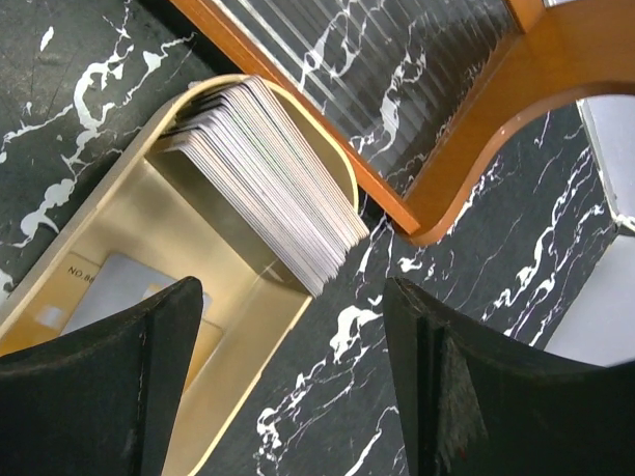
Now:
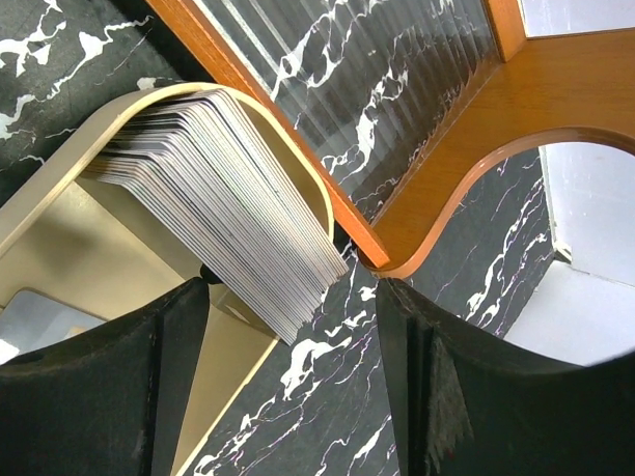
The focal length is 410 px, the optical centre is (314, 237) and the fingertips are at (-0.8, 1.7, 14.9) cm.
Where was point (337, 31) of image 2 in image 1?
[353, 26]
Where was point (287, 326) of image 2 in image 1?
[314, 279]
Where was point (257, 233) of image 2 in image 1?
[284, 192]
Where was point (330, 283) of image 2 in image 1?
[352, 243]
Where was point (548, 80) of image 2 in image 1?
[568, 43]
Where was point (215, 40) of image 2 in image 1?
[243, 42]
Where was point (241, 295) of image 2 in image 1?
[274, 248]
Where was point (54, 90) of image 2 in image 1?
[128, 98]
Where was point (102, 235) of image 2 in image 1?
[168, 207]
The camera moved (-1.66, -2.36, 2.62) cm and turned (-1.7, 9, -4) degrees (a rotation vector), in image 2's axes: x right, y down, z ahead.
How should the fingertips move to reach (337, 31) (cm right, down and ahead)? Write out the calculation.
Match in image 1: (353, 26)
Lens distortion: small
Without the rotation = (353, 26) rotated by (1.7, -9, 4) degrees = (304, 13)
Shift in x = 304 - 337 = -33 px
Pixels from centre = 304 - 314 = -10 px
Depth = (focal length * move right - pixels from centre * move ahead) / shift = (410 * (-1.66) - (-10) * 2.62) / (-33) = (-680.6 - (-26.2)) / (-33) = -654.4 / (-33) = 19.8 cm
Right of the camera = (x - centre x) * depth / focal length = (337 - 314) * 19.8 / 410 = 1.1 cm
Down from the camera = (y - centre y) * depth / focal length = (31 - 237) * 19.8 / 410 = -9.9 cm
Offset = (right, down, depth) - fingertips = (1.1, -9.9, 19.8) - (-0.8, 1.7, 14.9) = (1.9, -11.6, 4.9) cm
Between the fingers? no
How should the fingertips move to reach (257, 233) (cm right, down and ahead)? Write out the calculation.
Match in image 1: (284, 192)
Lens distortion: small
Without the rotation = (284, 192) rotated by (1.7, -9, 4) degrees = (222, 174)
Shift in y = 174 - 233 = -59 px
Pixels from centre = 174 - 237 = -63 px
Depth = (focal length * move down - pixels from centre * move ahead) / shift = (410 * (-2.36) - (-63) * 2.62) / (-59) = (-967.6 - (-165.06)) / (-59) = -802.54 / (-59) = 13.6 cm
Right of the camera = (x - centre x) * depth / focal length = (257 - 314) * 13.6 / 410 = -1.9 cm
Down from the camera = (y - centre y) * depth / focal length = (233 - 237) * 13.6 / 410 = -0.1 cm
Offset = (right, down, depth) - fingertips = (-1.9, -0.1, 13.6) - (-0.8, 1.7, 14.9) = (-1.1, -1.8, -1.3) cm
Between the fingers? no
